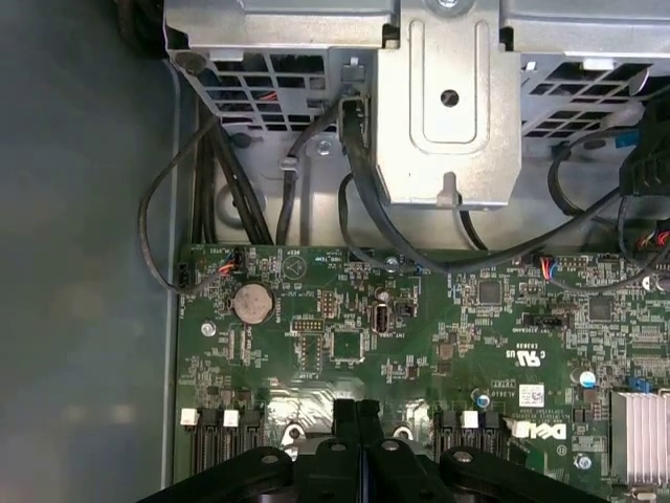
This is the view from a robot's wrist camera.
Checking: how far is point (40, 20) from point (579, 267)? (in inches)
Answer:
10
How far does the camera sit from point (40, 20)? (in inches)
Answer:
4
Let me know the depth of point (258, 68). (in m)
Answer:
0.16
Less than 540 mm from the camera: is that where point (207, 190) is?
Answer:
yes
